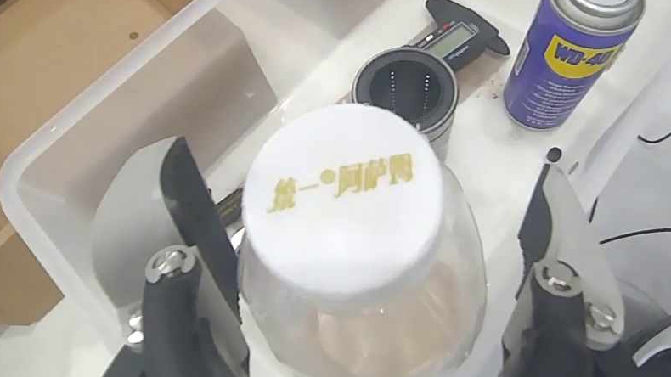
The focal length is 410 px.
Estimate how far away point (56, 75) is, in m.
0.318
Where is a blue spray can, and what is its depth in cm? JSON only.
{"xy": [592, 4], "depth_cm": 16.8}
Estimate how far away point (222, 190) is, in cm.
26.0
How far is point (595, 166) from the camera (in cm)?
14.9
